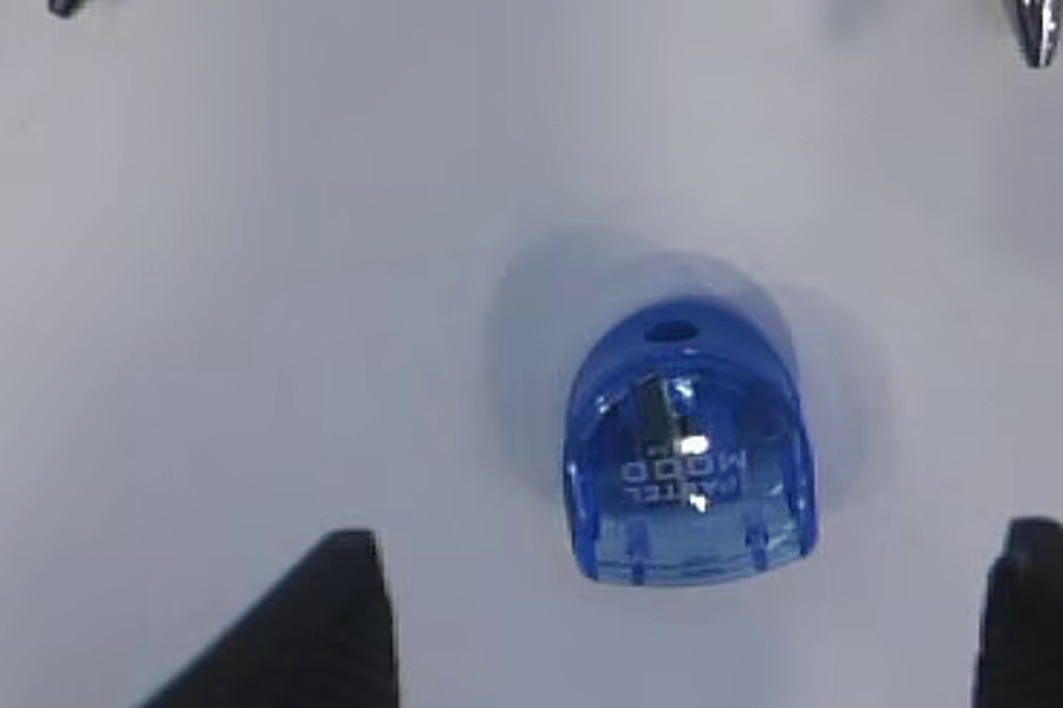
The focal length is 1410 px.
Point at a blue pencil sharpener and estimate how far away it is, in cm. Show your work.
Pixel: (686, 455)
Endpoints: (668, 305), (702, 583)
Span in the image = sqrt((702 - 668)^2 + (583 - 305)^2) = 280 px
Real span: about 4.1 cm
Distance = focal length * real span / span in the image = 1410 * 4.1 / 280 = 20.6 cm
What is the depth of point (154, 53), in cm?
19.6
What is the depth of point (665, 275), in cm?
20.9
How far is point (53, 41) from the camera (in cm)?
19.5
